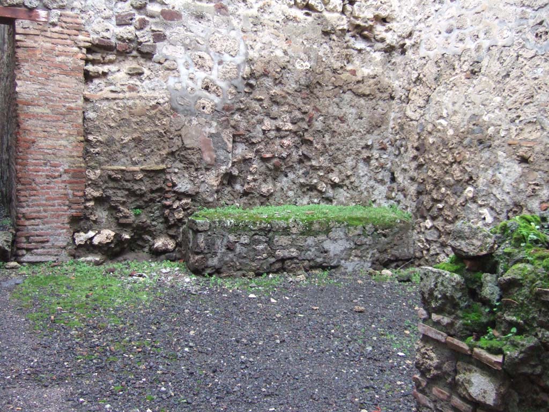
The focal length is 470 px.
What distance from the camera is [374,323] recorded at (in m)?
3.97

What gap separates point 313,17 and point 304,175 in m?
1.97

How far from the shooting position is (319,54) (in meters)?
5.91

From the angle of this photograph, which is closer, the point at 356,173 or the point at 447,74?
the point at 447,74

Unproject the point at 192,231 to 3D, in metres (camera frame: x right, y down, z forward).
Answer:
(-0.85, 0.26, 4.85)

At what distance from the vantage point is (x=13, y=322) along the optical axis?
3.60 m

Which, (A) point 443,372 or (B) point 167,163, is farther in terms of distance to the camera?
(B) point 167,163

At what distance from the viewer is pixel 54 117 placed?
4762 millimetres

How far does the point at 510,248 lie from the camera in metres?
2.36

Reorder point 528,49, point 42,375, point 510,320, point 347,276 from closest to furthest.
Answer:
point 510,320 < point 42,375 < point 528,49 < point 347,276

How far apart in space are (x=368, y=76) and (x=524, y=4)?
2080 millimetres

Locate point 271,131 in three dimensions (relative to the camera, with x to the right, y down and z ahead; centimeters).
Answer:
(-4, -91, 575)

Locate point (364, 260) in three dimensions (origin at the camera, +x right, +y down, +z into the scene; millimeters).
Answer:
(1009, 608, 5234)

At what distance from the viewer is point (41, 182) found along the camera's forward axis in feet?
15.6

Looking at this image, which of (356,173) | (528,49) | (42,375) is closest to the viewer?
(42,375)

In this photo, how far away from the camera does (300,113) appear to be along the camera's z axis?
5859mm

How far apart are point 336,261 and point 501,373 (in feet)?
9.96

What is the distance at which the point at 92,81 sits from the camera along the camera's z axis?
4.99 metres

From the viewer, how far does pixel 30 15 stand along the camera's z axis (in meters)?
4.66

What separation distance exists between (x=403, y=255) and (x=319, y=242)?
3.53ft

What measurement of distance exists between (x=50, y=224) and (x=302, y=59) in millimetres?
3473

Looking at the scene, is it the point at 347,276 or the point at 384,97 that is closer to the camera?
the point at 347,276

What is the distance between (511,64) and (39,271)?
500cm
